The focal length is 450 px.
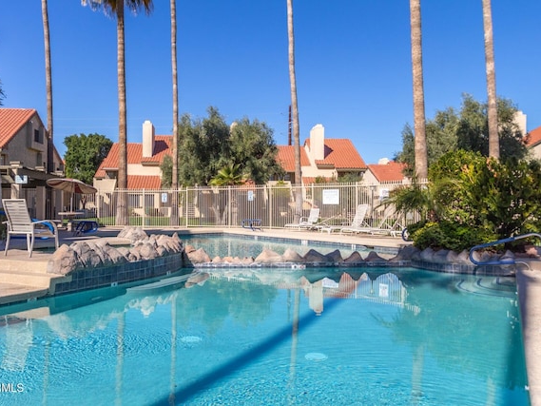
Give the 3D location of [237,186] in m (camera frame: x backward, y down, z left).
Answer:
(-20.95, -0.76, 1.57)

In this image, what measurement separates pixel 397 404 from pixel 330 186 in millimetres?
15609

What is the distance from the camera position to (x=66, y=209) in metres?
28.0

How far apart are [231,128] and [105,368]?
20.8 m

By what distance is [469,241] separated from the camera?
896cm

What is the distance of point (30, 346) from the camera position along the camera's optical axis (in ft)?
13.5

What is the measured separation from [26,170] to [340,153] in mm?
27800

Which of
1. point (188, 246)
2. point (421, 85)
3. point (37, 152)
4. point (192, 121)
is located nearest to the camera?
point (188, 246)

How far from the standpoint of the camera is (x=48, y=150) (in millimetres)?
18281

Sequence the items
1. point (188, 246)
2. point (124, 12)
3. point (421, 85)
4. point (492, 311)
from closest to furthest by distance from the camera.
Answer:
point (492, 311) < point (188, 246) < point (421, 85) < point (124, 12)

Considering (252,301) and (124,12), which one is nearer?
(252,301)

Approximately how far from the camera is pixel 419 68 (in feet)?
43.9

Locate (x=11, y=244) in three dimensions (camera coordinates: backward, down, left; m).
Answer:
(-9.11, 0.87, 5.36)

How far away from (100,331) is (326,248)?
9.51 m

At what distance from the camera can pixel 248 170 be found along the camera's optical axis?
23.2 meters

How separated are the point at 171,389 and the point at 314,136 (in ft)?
114

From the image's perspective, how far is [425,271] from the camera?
8.96 meters

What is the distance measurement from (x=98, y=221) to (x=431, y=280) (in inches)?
697

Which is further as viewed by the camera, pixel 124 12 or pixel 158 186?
pixel 158 186

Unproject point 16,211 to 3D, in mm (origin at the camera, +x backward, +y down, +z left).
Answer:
(-6869, 134, 3964)

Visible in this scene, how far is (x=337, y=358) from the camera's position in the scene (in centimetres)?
398

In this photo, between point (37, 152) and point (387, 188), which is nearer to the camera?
point (387, 188)

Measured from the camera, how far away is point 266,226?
20.6 meters
